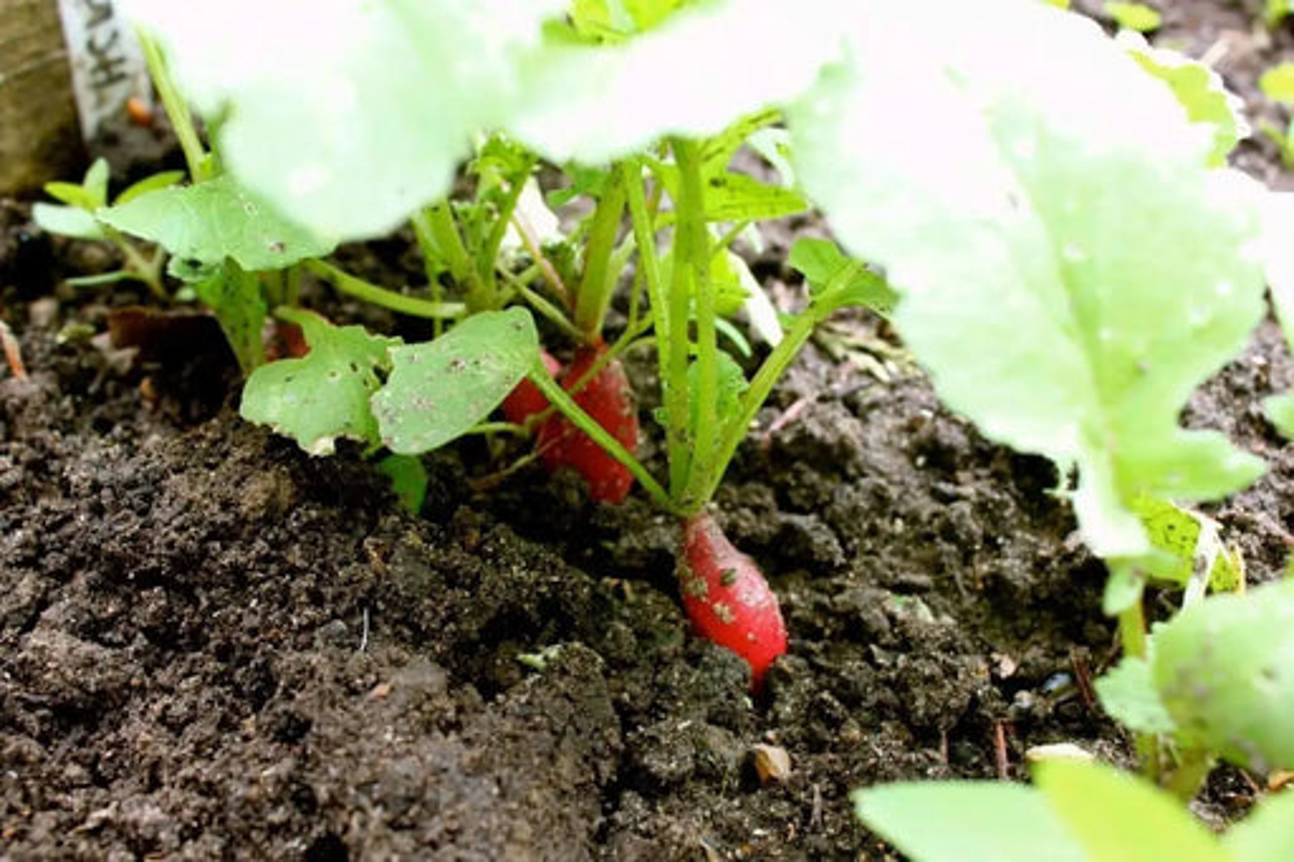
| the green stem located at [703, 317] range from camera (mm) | 414 |
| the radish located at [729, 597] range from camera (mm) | 443 |
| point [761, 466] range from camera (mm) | 501 |
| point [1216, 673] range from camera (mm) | 342 |
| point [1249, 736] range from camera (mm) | 341 |
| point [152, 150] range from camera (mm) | 565 |
